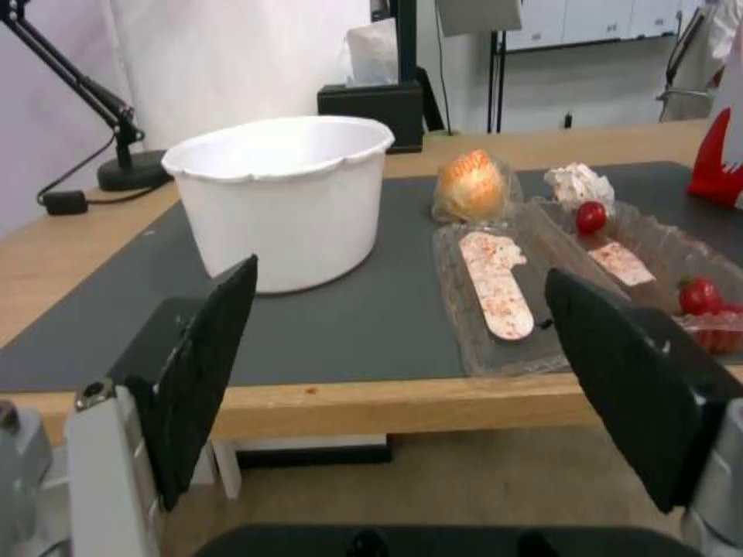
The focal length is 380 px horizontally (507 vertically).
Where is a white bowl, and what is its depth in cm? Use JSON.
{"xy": [282, 193], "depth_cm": 30.5}
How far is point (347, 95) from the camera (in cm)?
71.0
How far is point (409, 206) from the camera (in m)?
0.510
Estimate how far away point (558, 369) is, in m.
0.257
